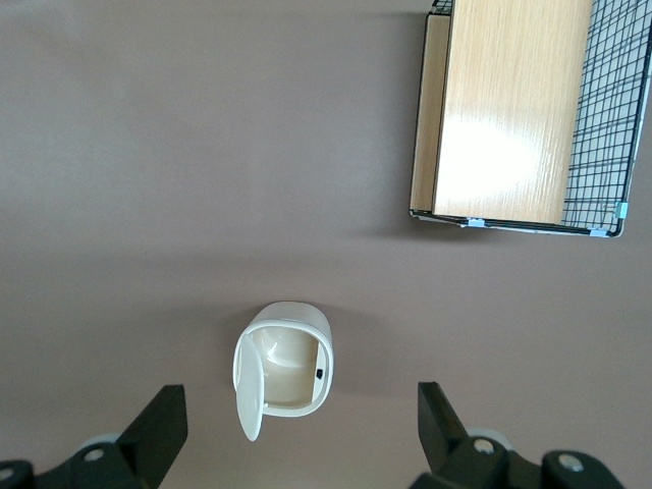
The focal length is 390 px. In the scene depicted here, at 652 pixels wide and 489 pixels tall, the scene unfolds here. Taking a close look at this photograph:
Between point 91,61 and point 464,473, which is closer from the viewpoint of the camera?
point 464,473

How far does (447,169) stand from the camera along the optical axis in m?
0.46

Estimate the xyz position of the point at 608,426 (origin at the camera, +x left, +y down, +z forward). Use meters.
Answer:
(-0.475, 0.310, 0.665)

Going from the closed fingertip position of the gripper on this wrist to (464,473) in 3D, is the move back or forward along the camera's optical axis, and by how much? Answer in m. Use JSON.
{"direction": "back", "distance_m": 0.070}

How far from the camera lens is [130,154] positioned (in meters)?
0.62

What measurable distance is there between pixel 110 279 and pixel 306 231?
33.5 cm

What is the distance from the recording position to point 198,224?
2.076ft

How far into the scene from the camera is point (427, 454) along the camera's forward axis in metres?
0.13

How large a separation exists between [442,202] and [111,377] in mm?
613

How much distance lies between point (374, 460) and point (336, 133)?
558 mm

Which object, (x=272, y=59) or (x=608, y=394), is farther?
(x=608, y=394)

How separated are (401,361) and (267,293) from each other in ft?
0.82

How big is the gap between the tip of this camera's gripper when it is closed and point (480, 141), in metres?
0.39

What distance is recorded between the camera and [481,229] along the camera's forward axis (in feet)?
2.06

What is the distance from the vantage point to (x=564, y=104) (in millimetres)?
449

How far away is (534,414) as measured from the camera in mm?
664

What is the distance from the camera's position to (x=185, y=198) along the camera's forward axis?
0.63 meters

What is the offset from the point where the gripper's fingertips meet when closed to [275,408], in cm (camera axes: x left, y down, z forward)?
(6.4, 16.6, 37.3)

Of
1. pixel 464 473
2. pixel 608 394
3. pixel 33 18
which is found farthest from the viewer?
pixel 608 394

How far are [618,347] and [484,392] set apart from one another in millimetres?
234

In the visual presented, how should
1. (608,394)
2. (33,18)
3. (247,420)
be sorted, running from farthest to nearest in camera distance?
(608,394) → (33,18) → (247,420)

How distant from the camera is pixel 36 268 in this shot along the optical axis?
0.65 m

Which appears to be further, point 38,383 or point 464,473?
point 38,383

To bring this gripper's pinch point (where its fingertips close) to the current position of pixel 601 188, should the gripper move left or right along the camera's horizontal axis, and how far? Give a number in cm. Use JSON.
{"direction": "right", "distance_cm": 28.8}

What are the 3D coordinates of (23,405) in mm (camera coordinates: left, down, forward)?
(531, 279, 674)

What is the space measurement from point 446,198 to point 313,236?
240mm

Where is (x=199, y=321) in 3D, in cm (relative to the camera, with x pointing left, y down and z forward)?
(21.9, 12.7, 65.3)
